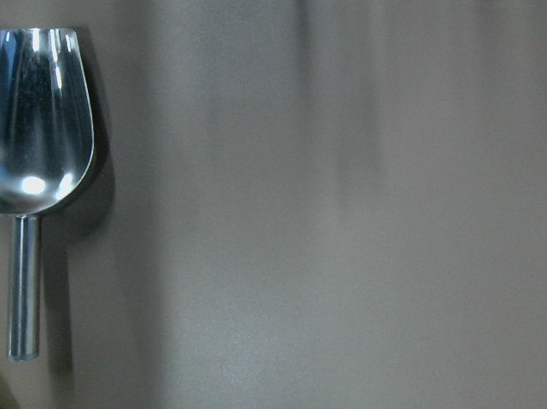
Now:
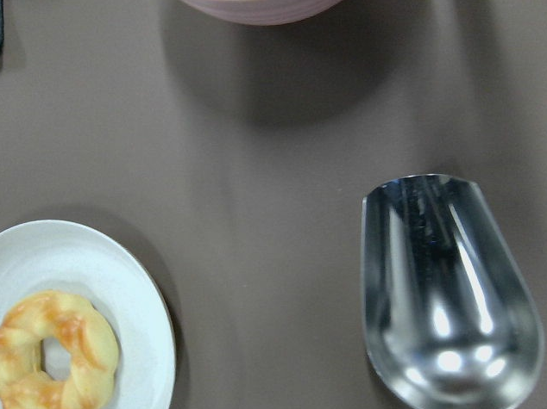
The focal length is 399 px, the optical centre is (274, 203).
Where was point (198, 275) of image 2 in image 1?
out of view
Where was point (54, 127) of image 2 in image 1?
out of view
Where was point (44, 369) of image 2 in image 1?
out of view
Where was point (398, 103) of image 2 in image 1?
out of view
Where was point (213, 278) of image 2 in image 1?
out of view
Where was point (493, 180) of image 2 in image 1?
[118, 43]
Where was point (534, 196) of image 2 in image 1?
[149, 62]
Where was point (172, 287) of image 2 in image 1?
out of view
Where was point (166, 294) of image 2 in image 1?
out of view
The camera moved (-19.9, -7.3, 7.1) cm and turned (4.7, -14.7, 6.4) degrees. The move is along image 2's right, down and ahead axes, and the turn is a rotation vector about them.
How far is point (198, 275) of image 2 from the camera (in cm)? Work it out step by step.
In image 1: out of view, so can't triangulate
Depth by eye: about 30.6 cm
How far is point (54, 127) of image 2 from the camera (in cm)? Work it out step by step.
In image 1: out of view, so can't triangulate
Depth by eye: about 33.5 cm
